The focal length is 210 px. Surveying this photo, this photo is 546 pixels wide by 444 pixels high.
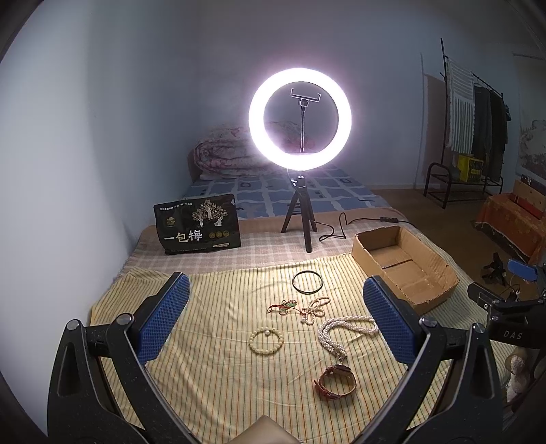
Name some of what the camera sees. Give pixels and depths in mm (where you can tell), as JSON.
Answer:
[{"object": "small white bead string", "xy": [316, 310]}, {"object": "small tripod", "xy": [300, 205], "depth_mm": 558}, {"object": "thick pearl rope necklace", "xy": [326, 334]}, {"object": "cream bead bracelet", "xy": [266, 341]}, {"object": "red cord charm", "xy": [282, 306]}, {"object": "black bangle", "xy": [307, 282]}]

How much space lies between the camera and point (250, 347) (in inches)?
11.95

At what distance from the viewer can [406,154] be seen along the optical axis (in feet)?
5.84

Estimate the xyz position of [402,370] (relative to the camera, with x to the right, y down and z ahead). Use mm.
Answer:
(211, 253, 225)

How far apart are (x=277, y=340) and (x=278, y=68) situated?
1712mm

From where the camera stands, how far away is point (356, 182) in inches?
45.21

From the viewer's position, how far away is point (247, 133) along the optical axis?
1.15m

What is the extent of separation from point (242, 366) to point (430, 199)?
7.093 ft

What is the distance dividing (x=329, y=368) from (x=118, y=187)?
673mm

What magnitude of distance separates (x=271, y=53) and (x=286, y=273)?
5.311 feet

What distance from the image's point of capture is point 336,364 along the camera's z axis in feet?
0.81

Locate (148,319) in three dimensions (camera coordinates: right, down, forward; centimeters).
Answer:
(-5.1, 4.2, 6.7)

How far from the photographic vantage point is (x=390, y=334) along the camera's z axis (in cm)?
7.1

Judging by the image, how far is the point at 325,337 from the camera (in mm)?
309

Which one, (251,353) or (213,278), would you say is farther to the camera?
(213,278)

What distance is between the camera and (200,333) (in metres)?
0.32

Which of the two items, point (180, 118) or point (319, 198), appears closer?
point (319, 198)

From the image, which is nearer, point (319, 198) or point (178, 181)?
point (319, 198)
